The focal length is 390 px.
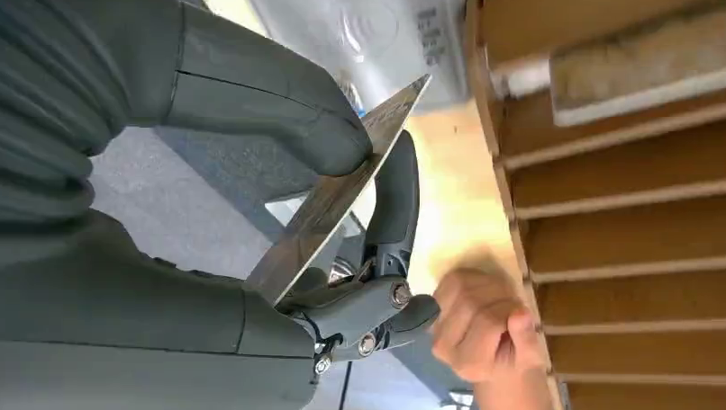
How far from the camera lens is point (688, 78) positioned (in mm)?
102

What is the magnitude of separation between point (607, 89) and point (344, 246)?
163.9cm

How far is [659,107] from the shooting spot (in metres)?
0.127

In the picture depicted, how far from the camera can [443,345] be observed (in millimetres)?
328

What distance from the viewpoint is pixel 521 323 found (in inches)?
11.27

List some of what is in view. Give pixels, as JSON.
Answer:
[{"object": "card", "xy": [337, 199]}, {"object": "sensor", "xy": [374, 37]}]

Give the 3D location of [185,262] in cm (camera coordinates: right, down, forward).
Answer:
(-108.6, 35.5, 235.7)

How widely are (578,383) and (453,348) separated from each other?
0.135 meters

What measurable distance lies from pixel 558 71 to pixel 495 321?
0.233m

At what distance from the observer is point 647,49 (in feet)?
0.352

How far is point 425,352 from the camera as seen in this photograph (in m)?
2.599

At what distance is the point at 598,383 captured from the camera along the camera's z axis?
19.1cm

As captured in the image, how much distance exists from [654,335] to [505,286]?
16.6cm

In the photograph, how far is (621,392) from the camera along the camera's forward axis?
0.186 m

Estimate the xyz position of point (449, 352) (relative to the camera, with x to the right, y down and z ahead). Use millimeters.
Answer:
(72, 123, 325)
